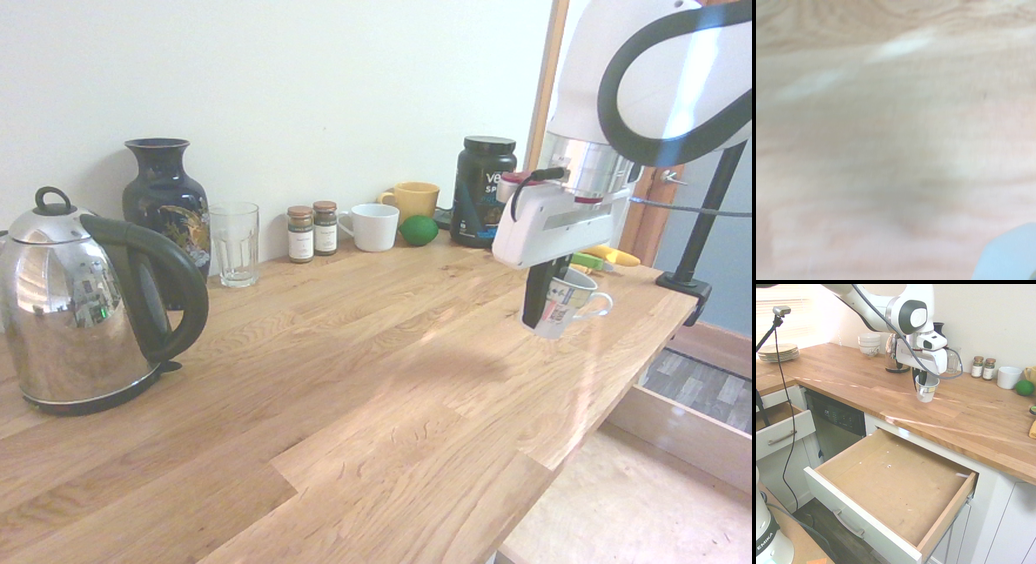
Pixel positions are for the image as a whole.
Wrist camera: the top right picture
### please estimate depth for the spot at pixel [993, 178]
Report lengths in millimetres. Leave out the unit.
228

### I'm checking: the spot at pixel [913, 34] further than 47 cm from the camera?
no

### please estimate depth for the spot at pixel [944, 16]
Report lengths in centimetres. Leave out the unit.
23.8

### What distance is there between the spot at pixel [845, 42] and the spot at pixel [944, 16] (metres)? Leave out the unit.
0.069

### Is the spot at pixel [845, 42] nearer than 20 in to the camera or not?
yes

